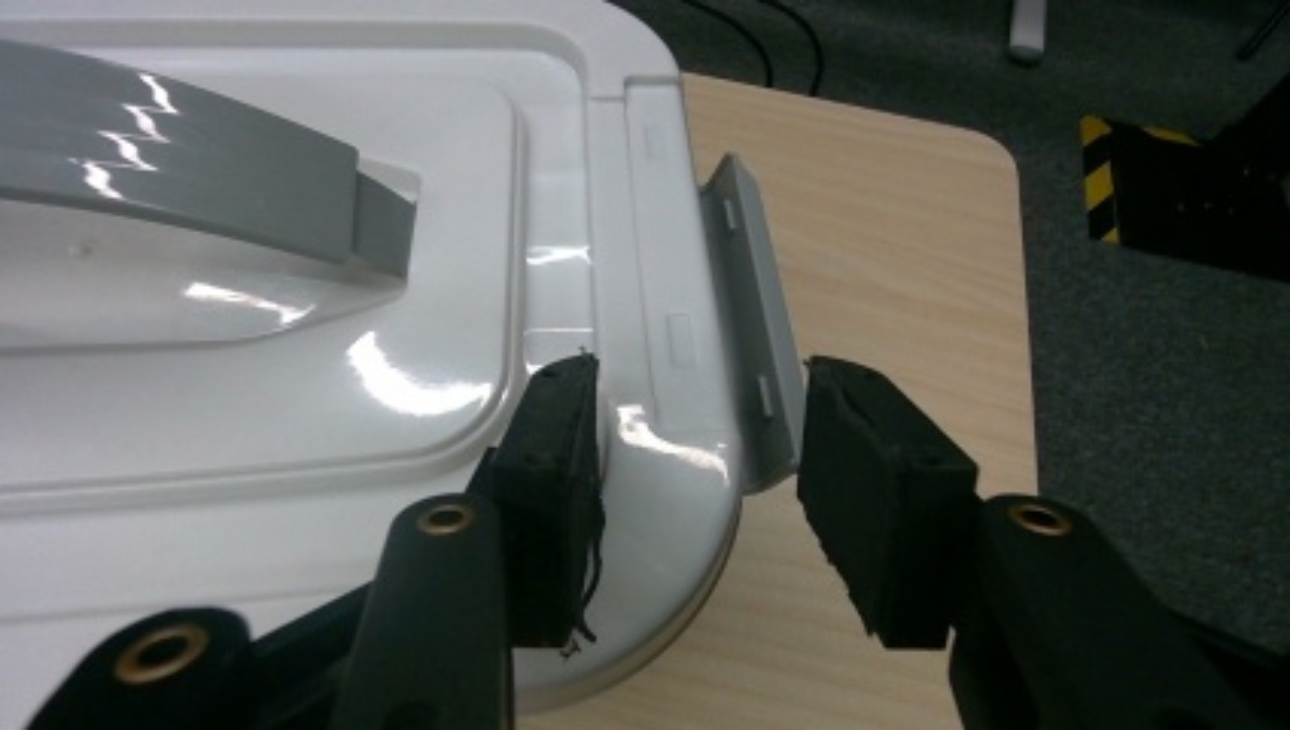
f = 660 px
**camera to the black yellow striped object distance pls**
132.6cm

